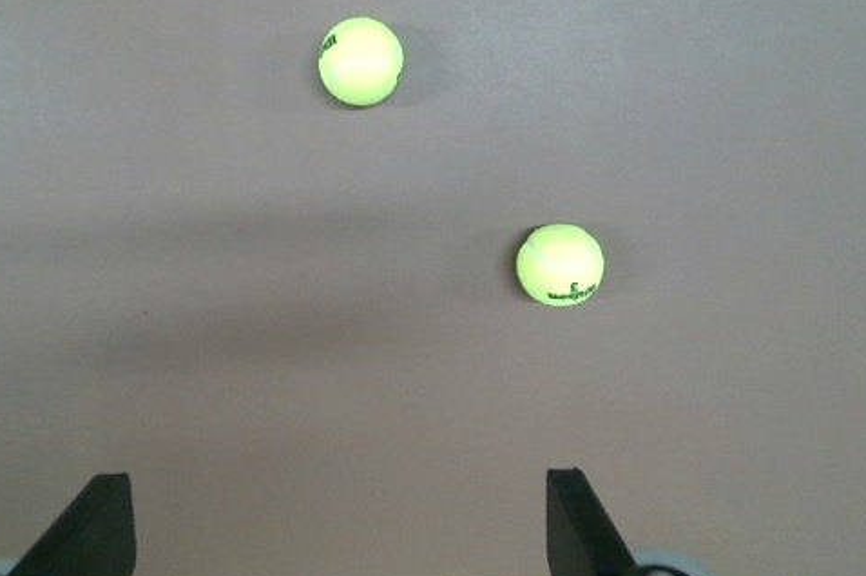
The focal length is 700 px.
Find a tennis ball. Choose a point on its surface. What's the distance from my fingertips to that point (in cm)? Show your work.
Where the fingertips would meet: pixel (340, 482), depth ~ 16.4 cm
Tennis ball: pixel (359, 60), depth ~ 53.1 cm
Forward = object depth - fingertip depth = 53.1 - 16.4 = 36.7 cm
Right of the fingertips ~ -0.9 cm
Down from the fingertips ~ -18.6 cm
Total distance = sqrt(forward**2 + right**2 + down**2) = sqrt(36.7**2 + (-0.9)**2 + (-18.6)**2) = 41.2 cm
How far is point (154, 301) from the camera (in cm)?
63.0
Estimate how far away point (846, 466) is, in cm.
63.0
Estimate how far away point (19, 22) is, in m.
0.596
